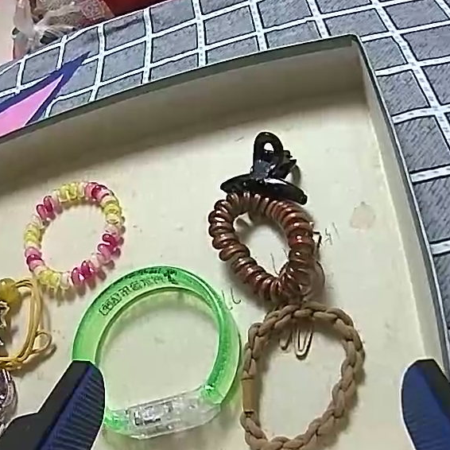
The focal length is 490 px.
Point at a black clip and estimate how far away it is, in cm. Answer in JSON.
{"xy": [274, 164], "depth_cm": 22.2}
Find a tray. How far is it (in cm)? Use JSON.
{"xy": [164, 143], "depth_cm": 27.8}
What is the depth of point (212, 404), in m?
0.18
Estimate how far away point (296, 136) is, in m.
0.25
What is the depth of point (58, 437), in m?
0.09
